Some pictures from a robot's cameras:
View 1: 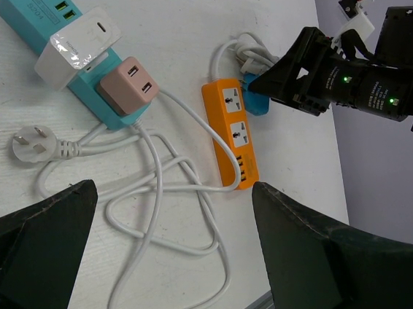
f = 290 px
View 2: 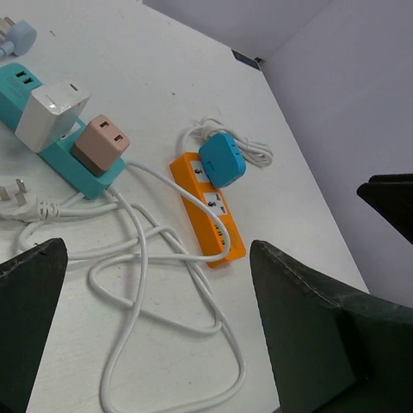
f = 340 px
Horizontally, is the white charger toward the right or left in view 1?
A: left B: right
A

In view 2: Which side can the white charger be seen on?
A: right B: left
B

